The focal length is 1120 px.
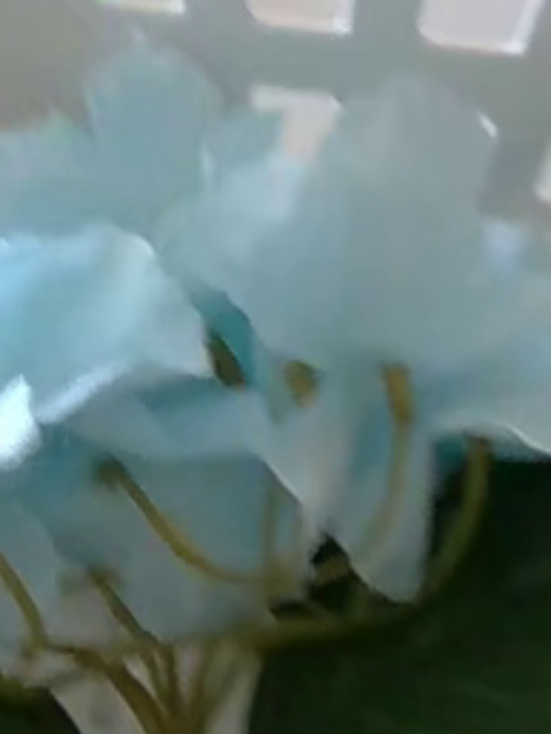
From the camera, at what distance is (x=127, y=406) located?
0.143 meters

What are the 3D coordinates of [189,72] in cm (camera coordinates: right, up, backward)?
(-1.3, 4.1, -16.9)

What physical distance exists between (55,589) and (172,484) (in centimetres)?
2.5

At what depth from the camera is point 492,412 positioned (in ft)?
0.523

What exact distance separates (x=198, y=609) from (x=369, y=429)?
0.039 m

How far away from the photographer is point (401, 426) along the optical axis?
15.8cm

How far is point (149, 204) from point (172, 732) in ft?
0.303

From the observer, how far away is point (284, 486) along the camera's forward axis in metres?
0.153

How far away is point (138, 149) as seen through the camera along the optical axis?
157 mm

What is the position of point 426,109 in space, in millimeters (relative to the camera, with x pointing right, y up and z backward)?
(19, 32, -152)

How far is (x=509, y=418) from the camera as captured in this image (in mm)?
159

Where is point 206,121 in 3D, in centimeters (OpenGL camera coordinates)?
(-1.0, 3.3, -16.2)

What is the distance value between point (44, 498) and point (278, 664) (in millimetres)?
61

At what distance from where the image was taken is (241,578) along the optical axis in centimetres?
16.3

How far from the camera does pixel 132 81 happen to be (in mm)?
166

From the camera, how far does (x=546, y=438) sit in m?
0.155

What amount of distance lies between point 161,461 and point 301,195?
39mm
